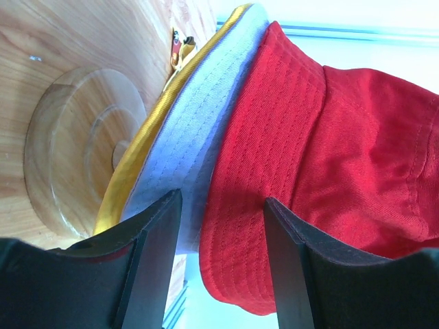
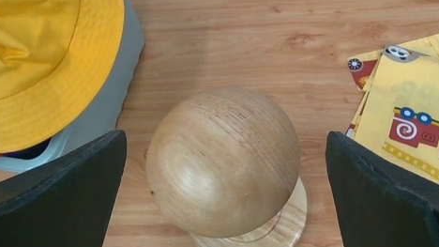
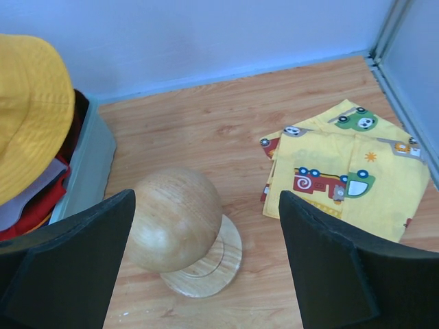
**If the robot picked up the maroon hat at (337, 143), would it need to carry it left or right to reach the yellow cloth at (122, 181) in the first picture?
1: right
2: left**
2

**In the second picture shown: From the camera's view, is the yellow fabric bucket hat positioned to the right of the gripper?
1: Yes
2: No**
2

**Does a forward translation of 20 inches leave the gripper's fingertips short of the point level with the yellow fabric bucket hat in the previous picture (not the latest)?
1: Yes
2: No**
2

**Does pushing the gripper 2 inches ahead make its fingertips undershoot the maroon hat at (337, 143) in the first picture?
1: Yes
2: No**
2

